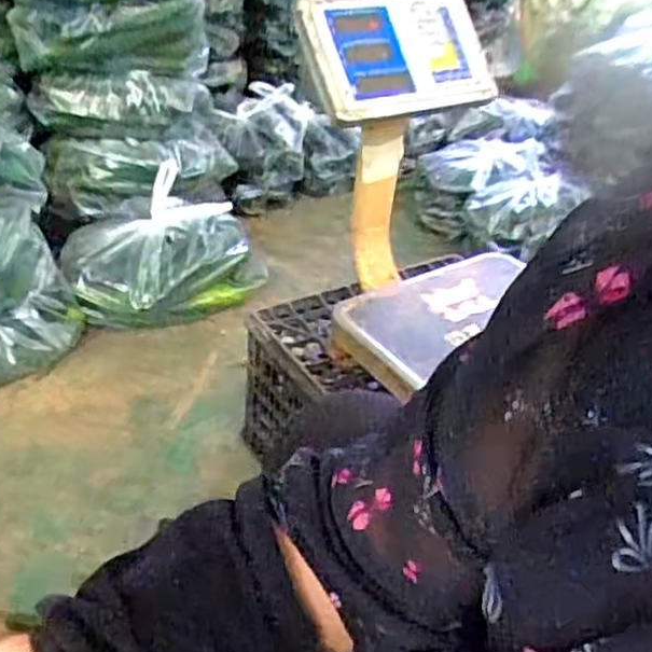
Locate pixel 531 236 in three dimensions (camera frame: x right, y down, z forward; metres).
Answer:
(0.420, -0.183, 1.583)

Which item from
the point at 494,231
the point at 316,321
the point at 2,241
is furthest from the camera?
the point at 494,231

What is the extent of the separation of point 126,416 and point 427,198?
35.67 inches

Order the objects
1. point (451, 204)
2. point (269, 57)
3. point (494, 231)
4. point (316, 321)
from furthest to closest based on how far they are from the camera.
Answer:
1. point (269, 57)
2. point (451, 204)
3. point (494, 231)
4. point (316, 321)

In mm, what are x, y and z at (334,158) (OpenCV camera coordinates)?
(21, -410, 1893)

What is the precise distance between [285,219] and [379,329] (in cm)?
99.6

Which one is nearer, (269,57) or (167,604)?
(167,604)

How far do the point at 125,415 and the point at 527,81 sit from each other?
178.4cm

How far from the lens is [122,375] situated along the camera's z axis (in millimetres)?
1302

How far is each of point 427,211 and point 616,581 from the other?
64.11 inches

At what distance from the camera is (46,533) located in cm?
101.9

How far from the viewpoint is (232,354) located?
1.397 m

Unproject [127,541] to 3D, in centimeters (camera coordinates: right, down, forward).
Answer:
(-26.2, 28.5, 102.3)

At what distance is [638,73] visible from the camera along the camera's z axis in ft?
5.423

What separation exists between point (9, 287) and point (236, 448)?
0.451 meters

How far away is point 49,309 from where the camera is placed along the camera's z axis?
4.286 feet

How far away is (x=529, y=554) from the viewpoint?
0.775 ft

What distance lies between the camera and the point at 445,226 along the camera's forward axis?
182.9 cm

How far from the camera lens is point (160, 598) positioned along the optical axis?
1.254 feet

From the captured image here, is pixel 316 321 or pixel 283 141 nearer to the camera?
pixel 316 321

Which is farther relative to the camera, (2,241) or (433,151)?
(433,151)

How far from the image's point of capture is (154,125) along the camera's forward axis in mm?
1502

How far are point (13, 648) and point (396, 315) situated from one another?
2.067 ft
